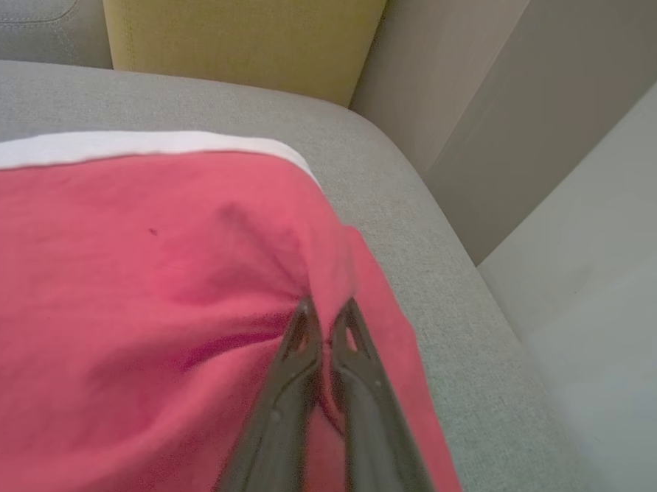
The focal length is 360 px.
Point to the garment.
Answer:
(71,292)

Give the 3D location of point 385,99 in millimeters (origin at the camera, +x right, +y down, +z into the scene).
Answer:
(71, -185, 475)

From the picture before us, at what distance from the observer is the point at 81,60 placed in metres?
0.445

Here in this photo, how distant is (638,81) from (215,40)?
0.459 m

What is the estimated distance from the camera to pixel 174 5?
0.371 m

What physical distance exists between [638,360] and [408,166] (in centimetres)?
37.1

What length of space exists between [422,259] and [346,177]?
3.77 inches

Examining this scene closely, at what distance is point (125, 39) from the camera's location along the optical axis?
400mm

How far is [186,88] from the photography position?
0.335 metres

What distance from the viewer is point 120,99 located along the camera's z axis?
0.289 metres

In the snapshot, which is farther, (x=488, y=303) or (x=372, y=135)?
(x=372, y=135)

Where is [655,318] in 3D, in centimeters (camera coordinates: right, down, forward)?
(38.4, 8.5, 41.4)

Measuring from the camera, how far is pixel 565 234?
510 millimetres

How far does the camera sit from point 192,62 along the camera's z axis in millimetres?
414

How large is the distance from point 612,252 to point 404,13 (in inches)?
15.21

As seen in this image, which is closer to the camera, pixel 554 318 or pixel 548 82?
pixel 548 82

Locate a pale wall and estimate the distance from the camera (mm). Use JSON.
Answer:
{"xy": [624, 277], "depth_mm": 446}

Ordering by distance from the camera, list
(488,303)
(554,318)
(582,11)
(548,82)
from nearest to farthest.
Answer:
(488,303) → (582,11) → (548,82) → (554,318)

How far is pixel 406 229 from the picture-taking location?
0.972 feet
